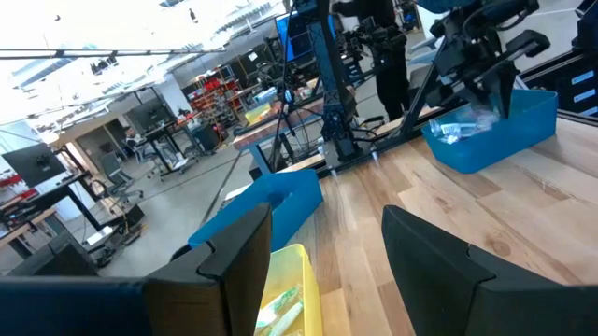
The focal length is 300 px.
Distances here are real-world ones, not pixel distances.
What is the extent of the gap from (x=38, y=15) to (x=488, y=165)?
17.855ft

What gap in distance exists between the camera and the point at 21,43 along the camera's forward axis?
12.544 feet

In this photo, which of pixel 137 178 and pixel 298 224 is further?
pixel 137 178

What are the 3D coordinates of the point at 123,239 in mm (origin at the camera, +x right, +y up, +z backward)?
(-2209, -860, -3746)

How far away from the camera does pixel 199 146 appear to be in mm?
5728

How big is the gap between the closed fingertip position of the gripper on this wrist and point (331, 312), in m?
0.316

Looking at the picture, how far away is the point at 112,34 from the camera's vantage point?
4.451 meters

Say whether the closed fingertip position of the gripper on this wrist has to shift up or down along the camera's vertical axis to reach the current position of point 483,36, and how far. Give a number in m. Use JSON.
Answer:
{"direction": "up", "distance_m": 0.238}

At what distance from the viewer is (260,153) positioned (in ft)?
6.024

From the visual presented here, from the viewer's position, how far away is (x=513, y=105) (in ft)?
1.826

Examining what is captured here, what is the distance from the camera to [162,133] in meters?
5.394

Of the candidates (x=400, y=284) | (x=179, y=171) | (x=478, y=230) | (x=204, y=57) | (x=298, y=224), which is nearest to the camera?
(x=400, y=284)

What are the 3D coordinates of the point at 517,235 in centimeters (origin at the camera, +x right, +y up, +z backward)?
(25.8, -7.8, -35.8)

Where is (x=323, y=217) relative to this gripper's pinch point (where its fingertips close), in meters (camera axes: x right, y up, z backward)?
(0.035, -0.074, -0.483)

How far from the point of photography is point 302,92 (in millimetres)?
2252

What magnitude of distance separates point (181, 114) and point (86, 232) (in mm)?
2487

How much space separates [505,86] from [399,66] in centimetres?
143.0

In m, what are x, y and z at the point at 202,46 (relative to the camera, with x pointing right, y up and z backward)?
(-1.618, 2.044, -4.942)

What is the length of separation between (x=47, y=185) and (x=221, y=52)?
10.379 ft

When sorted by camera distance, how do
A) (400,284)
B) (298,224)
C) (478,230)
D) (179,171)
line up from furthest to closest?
1. (179,171)
2. (298,224)
3. (478,230)
4. (400,284)

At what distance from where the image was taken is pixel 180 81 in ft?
17.133

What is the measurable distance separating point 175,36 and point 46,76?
6.276 ft

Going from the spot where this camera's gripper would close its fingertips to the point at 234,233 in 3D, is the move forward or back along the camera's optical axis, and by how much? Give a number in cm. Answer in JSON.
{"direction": "back", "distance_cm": 2.9}

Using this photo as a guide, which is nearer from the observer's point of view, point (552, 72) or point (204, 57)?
point (552, 72)

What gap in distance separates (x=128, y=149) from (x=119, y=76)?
1275 mm

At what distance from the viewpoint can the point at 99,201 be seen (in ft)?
14.912

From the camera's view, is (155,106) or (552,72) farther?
(155,106)
